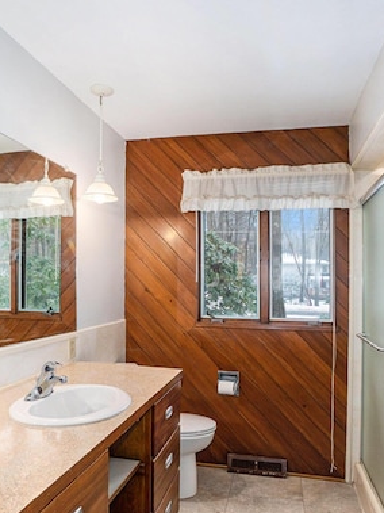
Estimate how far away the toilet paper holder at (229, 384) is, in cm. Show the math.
Endpoints: (228, 370), (228, 396)
Physical span ≈ 18.2 cm
Span in pixels = 396 − 370 = 26 px
Focal length ≈ 360 px
Distance from the camera = focal length × physical span ÷ span in pixels = 360 × 18.2 ÷ 26 = 252.0 cm
